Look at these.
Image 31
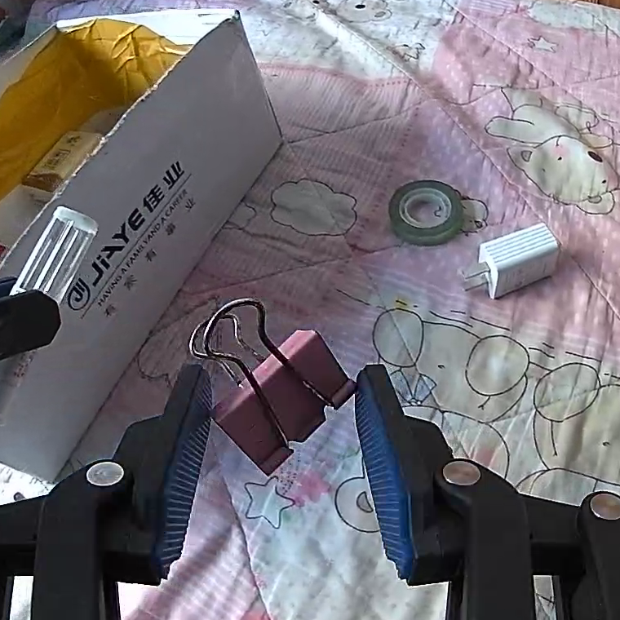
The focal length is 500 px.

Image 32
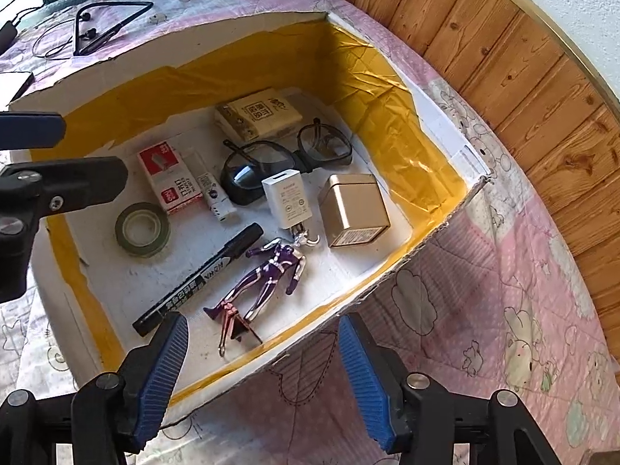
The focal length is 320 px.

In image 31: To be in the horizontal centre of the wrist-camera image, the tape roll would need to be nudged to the left.
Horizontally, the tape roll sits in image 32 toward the left.
